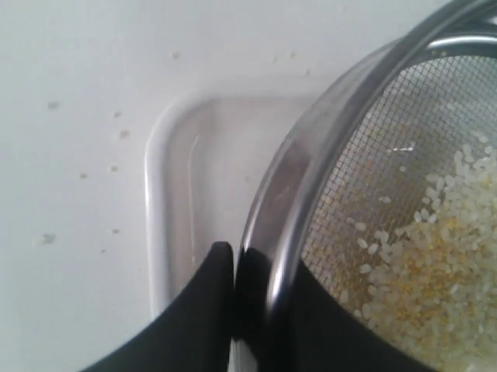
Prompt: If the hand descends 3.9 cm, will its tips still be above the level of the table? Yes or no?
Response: yes

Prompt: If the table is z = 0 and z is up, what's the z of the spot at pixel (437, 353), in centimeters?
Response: around 5.2 cm

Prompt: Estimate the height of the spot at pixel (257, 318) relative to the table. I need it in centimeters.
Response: around 7.9 cm

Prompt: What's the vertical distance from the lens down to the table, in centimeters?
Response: around 16.0 cm

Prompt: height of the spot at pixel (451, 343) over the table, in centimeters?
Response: around 5.4 cm

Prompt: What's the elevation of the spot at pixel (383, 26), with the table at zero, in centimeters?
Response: around 0.0 cm

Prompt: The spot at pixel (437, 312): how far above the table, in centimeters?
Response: around 5.2 cm

